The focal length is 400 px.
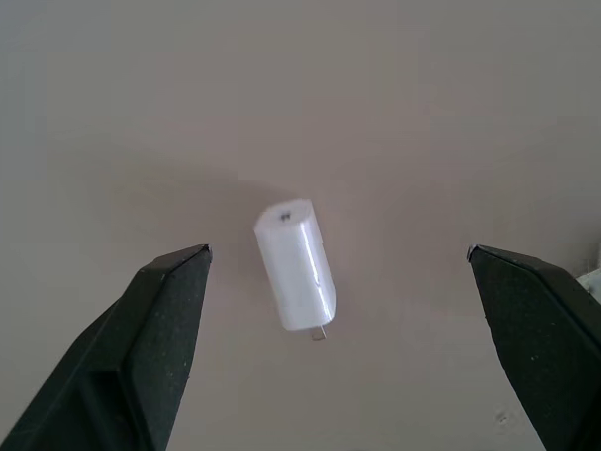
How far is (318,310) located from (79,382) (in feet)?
0.383

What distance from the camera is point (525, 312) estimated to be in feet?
0.256

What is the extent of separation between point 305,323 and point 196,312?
0.083 m

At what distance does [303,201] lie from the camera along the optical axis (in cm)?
18.3

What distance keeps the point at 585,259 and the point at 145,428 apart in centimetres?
19.8

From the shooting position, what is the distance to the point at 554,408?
6.9cm

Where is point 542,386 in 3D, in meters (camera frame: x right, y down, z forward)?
(0.045, 0.030, 0.072)

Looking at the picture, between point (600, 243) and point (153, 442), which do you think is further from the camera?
point (600, 243)

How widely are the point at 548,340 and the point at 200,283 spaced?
75 mm

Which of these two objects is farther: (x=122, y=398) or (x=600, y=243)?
(x=600, y=243)

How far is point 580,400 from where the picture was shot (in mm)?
63

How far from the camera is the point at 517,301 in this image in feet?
0.265

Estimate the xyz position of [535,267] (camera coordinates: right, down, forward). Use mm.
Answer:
(47, 8, 77)

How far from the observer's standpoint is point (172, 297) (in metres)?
0.076

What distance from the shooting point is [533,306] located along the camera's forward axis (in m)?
0.075

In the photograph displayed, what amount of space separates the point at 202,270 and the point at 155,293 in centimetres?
2.7

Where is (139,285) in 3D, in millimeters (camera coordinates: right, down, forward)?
(-30, 11, 74)

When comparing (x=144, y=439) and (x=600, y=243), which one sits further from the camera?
(x=600, y=243)

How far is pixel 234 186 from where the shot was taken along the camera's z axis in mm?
185

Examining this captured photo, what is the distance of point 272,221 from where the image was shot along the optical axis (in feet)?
0.549
